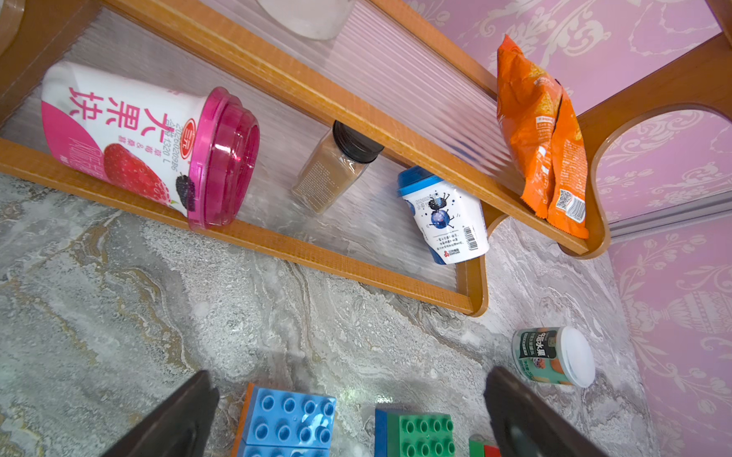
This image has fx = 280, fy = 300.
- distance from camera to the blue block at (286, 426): 7.8 in
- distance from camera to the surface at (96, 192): 7.5 in
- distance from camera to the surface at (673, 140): 21.0 in
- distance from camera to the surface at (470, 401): 13.8 in
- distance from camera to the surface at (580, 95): 18.8 in
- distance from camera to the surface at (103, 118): 6.2 in
